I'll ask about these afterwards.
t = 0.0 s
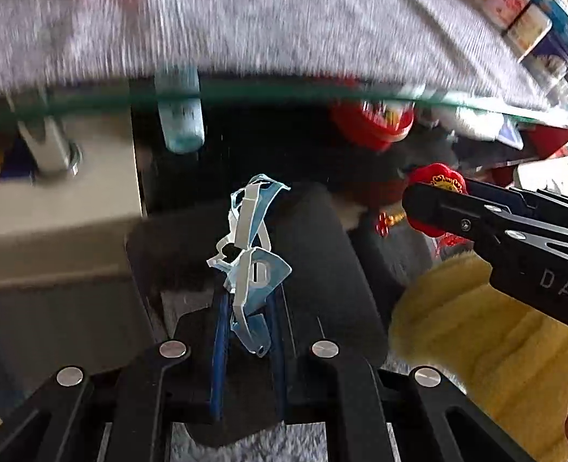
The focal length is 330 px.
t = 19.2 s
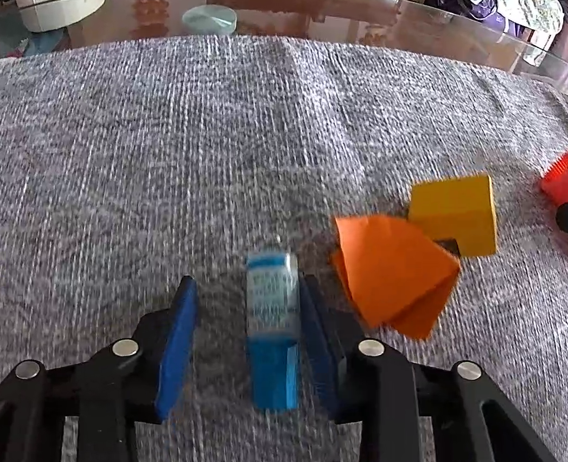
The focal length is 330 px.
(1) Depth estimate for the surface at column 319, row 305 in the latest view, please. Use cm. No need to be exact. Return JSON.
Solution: {"answer_cm": 10}
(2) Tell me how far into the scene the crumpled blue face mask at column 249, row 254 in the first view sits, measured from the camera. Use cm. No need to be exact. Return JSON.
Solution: {"answer_cm": 11}
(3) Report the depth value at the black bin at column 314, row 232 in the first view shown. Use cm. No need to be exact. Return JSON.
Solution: {"answer_cm": 30}
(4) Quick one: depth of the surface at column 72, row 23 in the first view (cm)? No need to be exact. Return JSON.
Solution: {"answer_cm": 12}
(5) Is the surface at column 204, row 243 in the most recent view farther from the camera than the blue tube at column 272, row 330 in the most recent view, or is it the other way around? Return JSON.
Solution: {"answer": "surface at column 204, row 243 in the most recent view"}
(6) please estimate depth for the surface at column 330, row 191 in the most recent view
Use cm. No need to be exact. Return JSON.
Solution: {"answer_cm": 15}
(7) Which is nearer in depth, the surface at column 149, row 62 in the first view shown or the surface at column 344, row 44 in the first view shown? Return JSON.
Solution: {"answer": "surface at column 149, row 62 in the first view shown"}
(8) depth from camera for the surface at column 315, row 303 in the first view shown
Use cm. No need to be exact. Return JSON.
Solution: {"answer_cm": 28}
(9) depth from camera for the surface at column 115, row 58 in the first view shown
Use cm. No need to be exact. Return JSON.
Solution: {"answer_cm": 12}
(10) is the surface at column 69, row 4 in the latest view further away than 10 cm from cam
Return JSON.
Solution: {"answer": true}
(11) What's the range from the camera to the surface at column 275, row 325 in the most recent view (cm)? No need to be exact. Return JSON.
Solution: {"answer_cm": 11}
